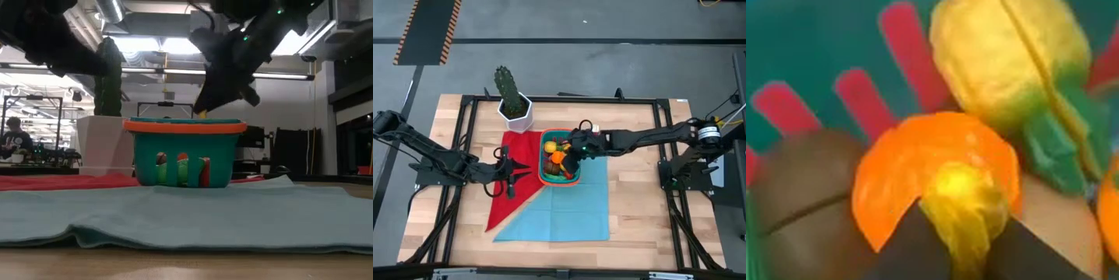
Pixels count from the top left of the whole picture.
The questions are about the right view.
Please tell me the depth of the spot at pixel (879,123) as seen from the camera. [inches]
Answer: roughly 9.1 in
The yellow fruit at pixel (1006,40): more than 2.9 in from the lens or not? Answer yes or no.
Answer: yes
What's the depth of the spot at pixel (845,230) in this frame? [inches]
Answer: roughly 7.4 in
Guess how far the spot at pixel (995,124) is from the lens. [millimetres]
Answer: roughly 187 mm
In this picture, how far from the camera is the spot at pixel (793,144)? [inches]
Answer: roughly 8.1 in
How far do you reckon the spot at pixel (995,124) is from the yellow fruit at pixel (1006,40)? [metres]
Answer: roughly 0.027 m
